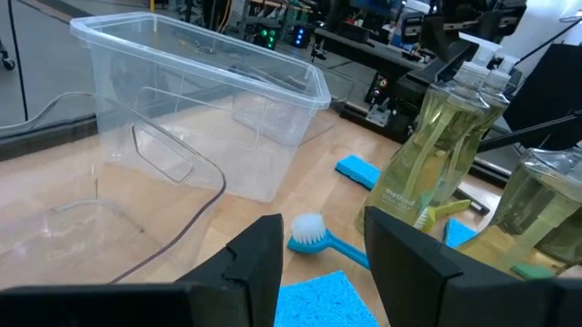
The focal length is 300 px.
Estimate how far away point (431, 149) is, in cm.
30.1
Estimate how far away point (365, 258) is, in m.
0.305
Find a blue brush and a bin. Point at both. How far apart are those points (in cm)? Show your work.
Blue brush: pixel (312, 239), depth ≈ 29.8 cm
Bin: pixel (233, 95), depth ≈ 29.0 cm
Difference across the image ≈ 16.4 cm
Depth difference = 29.8 - 29.0 = 0.8 cm
Straight-line distance = sqrt(difference across the image^2 + depth difference^2) = sqrt(16.4^2 + 0.8^2) = 16.4 cm
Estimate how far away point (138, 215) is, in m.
0.290
